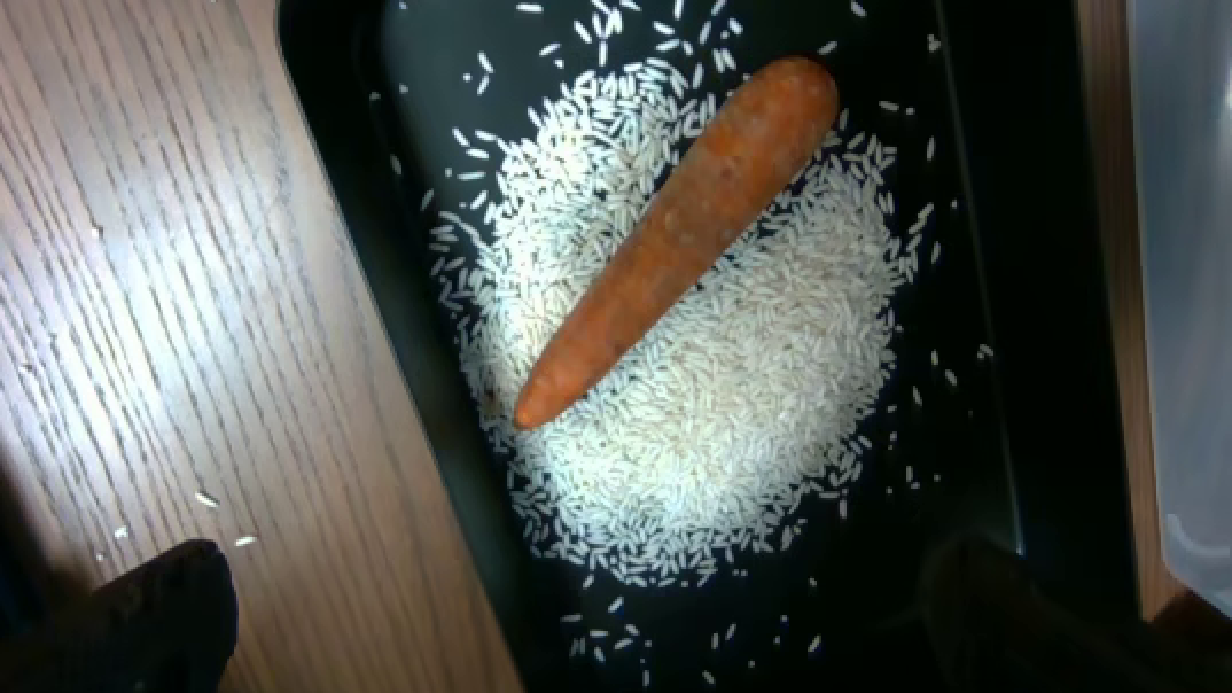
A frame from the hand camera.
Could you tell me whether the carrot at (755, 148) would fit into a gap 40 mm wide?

Yes

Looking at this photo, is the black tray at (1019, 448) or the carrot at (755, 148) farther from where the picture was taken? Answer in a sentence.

Of the two, the black tray at (1019, 448) and the carrot at (755, 148), the farther is the black tray.

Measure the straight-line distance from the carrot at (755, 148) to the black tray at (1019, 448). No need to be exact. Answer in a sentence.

The segment joining the carrot at (755, 148) and the black tray at (1019, 448) has a length of 15 cm.

